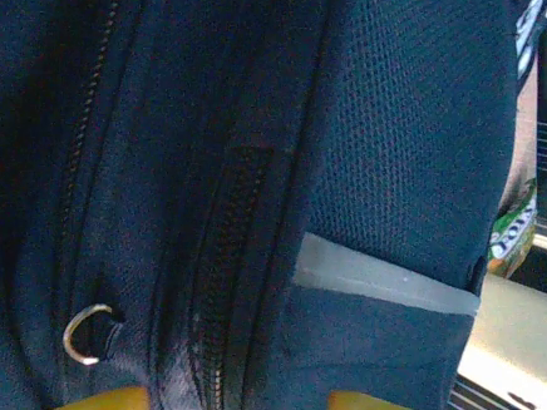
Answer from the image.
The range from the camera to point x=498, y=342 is 60 cm.
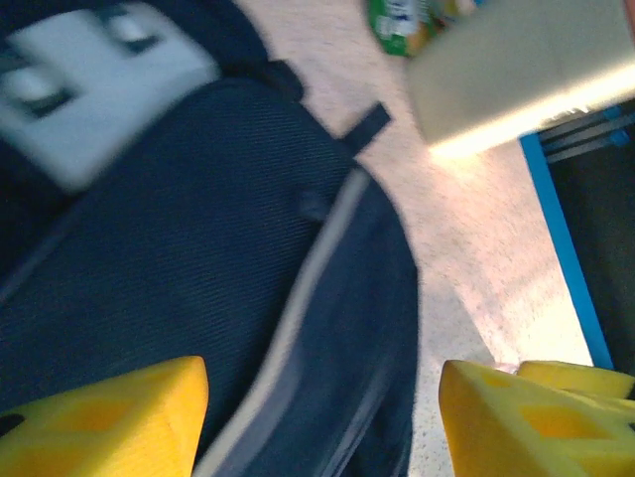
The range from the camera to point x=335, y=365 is 20 cm.
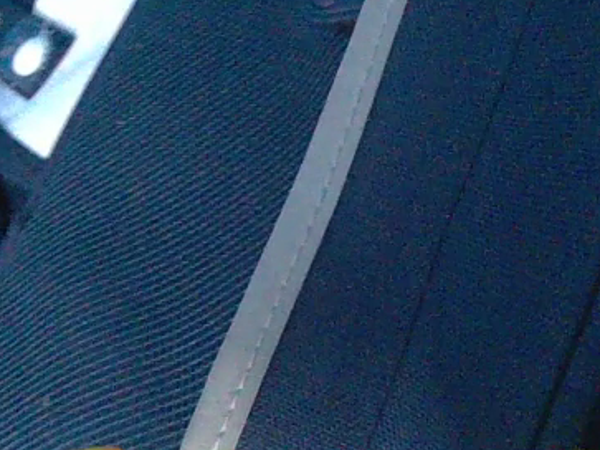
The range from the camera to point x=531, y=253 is 9 cm.
